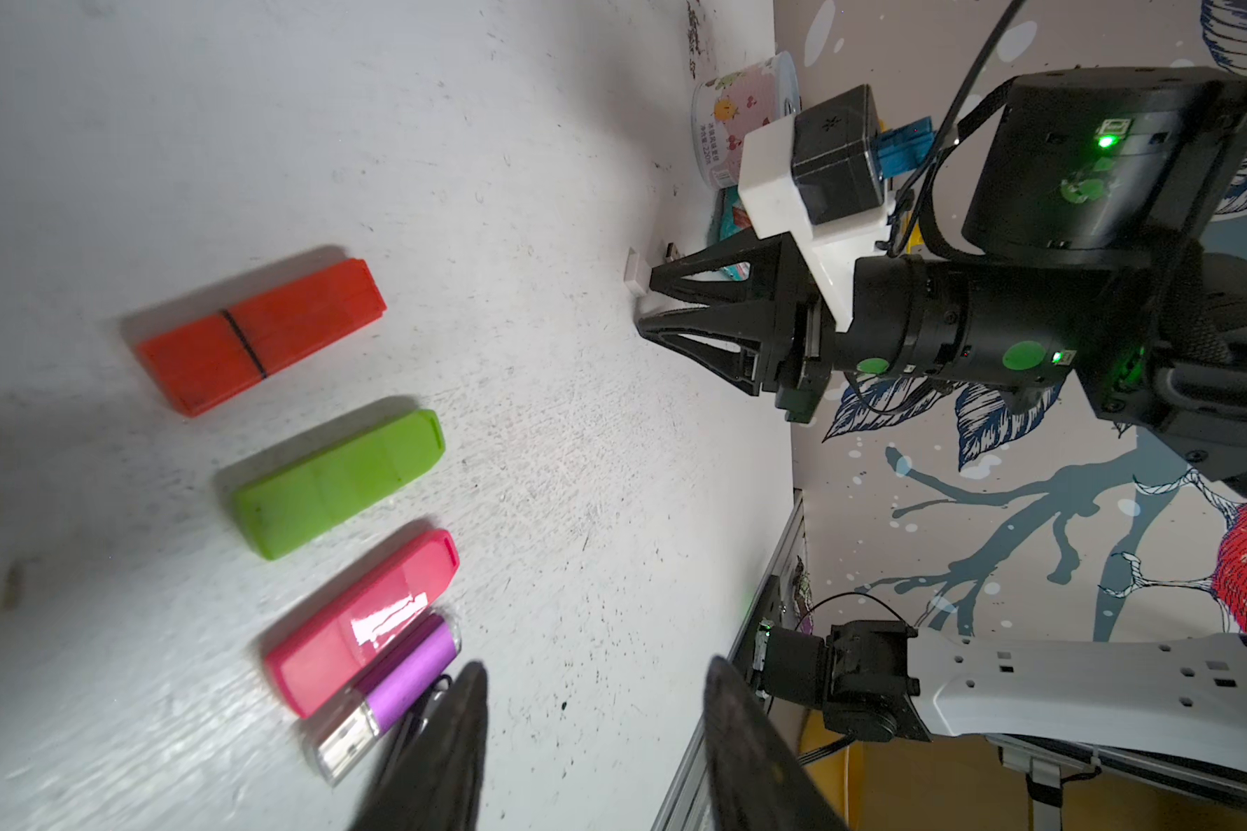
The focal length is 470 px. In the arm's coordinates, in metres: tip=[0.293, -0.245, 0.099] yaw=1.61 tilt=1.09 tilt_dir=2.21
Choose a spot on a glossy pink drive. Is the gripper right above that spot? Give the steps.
Glossy pink drive: pixel (365, 622)
Going straight down, the gripper lands at: (372, 607)
Error right in the image ~ -0.001 m
Error up in the image ~ -0.004 m
Image right, in the arm's axes = (cos(yaw), sin(yaw)) = (cos(1.61), sin(1.61)) = (-0.039, 0.999)
Image up, in the arm's axes = (-sin(yaw), cos(yaw)) = (-0.999, -0.039)
Move = error right * image right + error up * image up = -0.001 * (-0.039, 0.999) + (-0.004) * (-0.999, -0.039) = (0.004, -0.001) m
New position = tip + move = (0.293, -0.245) + (0.004, -0.001) = (0.297, -0.246) m
Length of the move = sqrt(0.004**2 + (-0.001)**2) = 0.004 m
Lined up (within 0.02 m)? 0.004 < 0.02, so yes
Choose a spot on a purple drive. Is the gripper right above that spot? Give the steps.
Purple drive: pixel (409, 666)
Going straight down, the gripper lands at: (372, 607)
Error right in the image ~ 0.014 m
Error up in the image ~ -0.022 m
Image right, in the arm's axes = (cos(yaw), sin(yaw)) = (cos(1.61), sin(1.61)) = (-0.039, 0.999)
Image up, in the arm's axes = (-sin(yaw), cos(yaw)) = (-0.999, -0.039)
Move = error right * image right + error up * image up = 0.014 * (-0.039, 0.999) + (-0.022) * (-0.999, -0.039) = (0.021, 0.015) m
New position = tip + move = (0.293, -0.245) + (0.021, 0.015) = (0.314, -0.230) m
Length of the move = sqrt(0.021**2 + 0.015**2) = 0.026 m
Lined up (within 0.02 m)? 0.026 >= 0.02, so no
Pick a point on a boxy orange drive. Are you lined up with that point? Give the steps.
Boxy orange drive: pixel (261, 336)
Going straight down, the gripper lands at: (372, 607)
Error right in the image ~ -0.030 m
Error up in the image ~ 0.068 m
Image right, in the arm's axes = (cos(yaw), sin(yaw)) = (cos(1.61), sin(1.61)) = (-0.039, 0.999)
Image up, in the arm's axes = (-sin(yaw), cos(yaw)) = (-0.999, -0.039)
Move = error right * image right + error up * image up = -0.030 * (-0.039, 0.999) + 0.068 * (-0.999, -0.039) = (-0.067, -0.033) m
New position = tip + move = (0.293, -0.245) + (-0.067, -0.033) = (0.226, -0.278) m
Length of the move = sqrt((-0.067)**2 + (-0.033)**2) = 0.075 m
Lined up (within 0.02 m)? 0.075 >= 0.02, so no
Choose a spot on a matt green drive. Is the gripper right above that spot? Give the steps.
Matt green drive: pixel (339, 484)
Going straight down, the gripper lands at: (372, 607)
Error right in the image ~ -0.011 m
Error up in the image ~ 0.033 m
Image right, in the arm's axes = (cos(yaw), sin(yaw)) = (cos(1.61), sin(1.61)) = (-0.039, 0.999)
Image up, in the arm's axes = (-sin(yaw), cos(yaw)) = (-0.999, -0.039)
Move = error right * image right + error up * image up = -0.011 * (-0.039, 0.999) + 0.033 * (-0.999, -0.039) = (-0.033, -0.012) m
New position = tip + move = (0.293, -0.245) + (-0.033, -0.012) = (0.260, -0.257) m
Length of the move = sqrt((-0.033)**2 + (-0.012)**2) = 0.035 m
Lined up (within 0.02 m)? 0.035 >= 0.02, so no
